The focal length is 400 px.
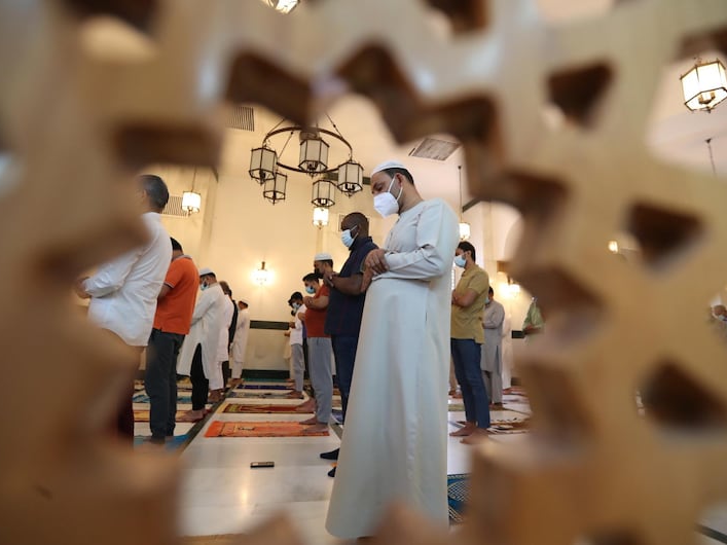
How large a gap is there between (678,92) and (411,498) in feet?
15.7

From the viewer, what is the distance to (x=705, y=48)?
0.35 meters

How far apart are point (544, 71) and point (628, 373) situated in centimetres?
21

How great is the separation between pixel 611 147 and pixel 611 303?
0.11 m

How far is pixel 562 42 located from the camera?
28cm

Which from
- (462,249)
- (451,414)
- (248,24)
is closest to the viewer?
(248,24)

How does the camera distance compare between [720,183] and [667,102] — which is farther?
[667,102]

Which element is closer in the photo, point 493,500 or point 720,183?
point 493,500

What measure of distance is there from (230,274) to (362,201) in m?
2.34

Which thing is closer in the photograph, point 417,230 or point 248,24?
point 248,24

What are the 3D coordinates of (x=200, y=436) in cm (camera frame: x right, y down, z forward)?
(-84, 84, 201)

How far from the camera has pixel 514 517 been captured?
0.23 m

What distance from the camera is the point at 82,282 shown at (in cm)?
127

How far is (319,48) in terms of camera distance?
0.74ft

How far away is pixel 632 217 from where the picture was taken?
12.2 inches

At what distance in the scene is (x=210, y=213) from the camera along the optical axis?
602 centimetres

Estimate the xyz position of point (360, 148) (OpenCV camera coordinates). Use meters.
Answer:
(-0.05, -1.73, 5.52)

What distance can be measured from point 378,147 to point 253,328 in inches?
127

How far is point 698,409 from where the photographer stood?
317mm

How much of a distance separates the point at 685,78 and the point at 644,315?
3841 millimetres

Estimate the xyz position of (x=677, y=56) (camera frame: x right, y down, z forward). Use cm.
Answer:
(24, -17, 31)

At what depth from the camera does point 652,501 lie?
0.85 ft

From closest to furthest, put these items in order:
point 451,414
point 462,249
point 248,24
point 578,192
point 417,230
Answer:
point 248,24
point 578,192
point 417,230
point 462,249
point 451,414
